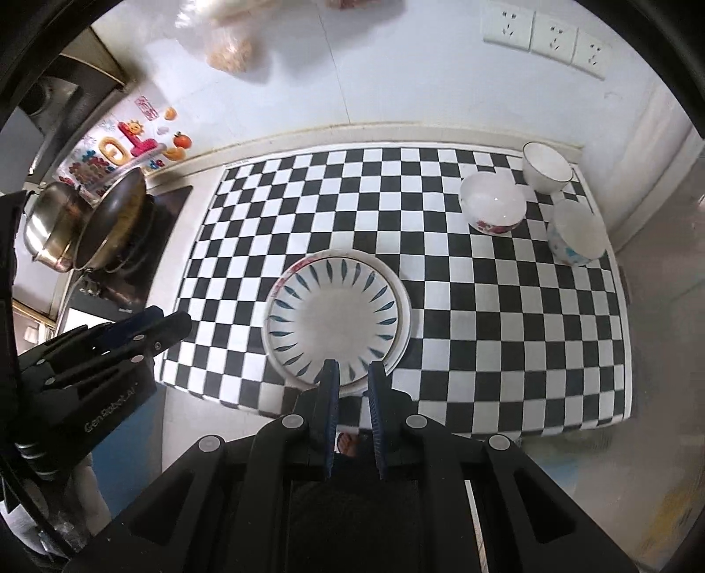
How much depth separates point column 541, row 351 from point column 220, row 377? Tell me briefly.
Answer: It's 8 cm deeper.
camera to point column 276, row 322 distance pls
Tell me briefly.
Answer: About 36 cm from the camera.
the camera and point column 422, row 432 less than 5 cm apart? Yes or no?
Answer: No
